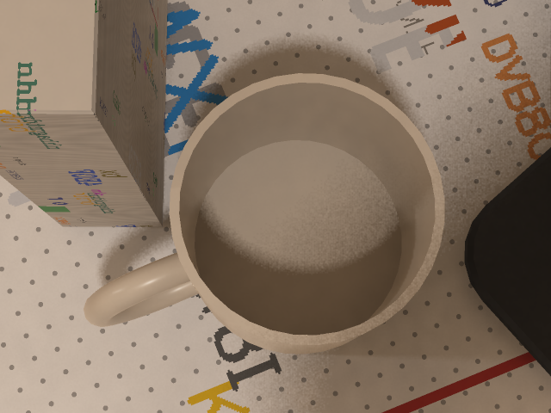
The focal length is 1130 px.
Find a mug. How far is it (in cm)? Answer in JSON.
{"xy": [294, 218], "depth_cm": 42.6}
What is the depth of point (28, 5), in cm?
25.6
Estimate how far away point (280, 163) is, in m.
0.43
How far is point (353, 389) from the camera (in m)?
0.42
